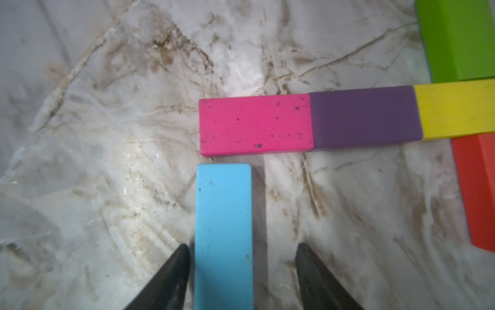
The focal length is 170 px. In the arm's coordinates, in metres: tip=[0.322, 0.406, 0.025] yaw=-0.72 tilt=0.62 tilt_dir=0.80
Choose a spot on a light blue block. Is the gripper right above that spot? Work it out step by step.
Light blue block: at (224, 215)
Going straight down, the gripper lands at: (244, 253)
Error right in the image ≈ -0.011 m
Error up in the image ≈ 0.021 m
Image right, in the arm's axes = (cos(yaw), sin(yaw)) = (cos(-0.72), sin(-0.72)) = (0.752, -0.659)
Image up, in the arm's axes = (-sin(yaw), cos(yaw)) = (0.659, 0.752)
Move = error right × image right + error up × image up = -0.011 × (0.752, -0.659) + 0.021 × (0.659, 0.752) = (0.006, 0.023) m
Target = tip + move = (0.322, 0.406) + (0.006, 0.023) = (0.328, 0.429) m
Distance to move = √(0.006² + 0.023²) = 0.024 m
Lined up (within 0.02 m)? 0.024 ≥ 0.02, so no
